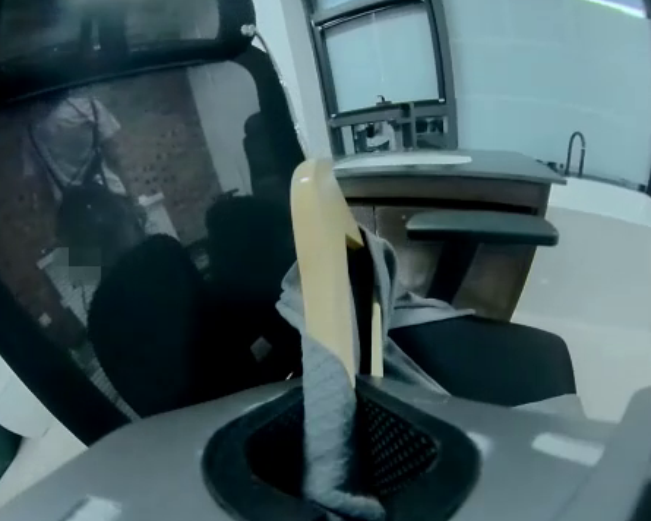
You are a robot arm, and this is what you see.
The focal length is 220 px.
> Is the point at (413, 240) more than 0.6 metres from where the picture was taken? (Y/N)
N
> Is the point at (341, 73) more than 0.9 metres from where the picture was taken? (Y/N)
Y
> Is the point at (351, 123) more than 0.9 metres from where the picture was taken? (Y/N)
Y
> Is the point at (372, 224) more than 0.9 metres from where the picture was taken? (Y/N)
N
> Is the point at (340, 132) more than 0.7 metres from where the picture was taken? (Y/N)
Y
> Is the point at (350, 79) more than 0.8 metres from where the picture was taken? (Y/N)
Y
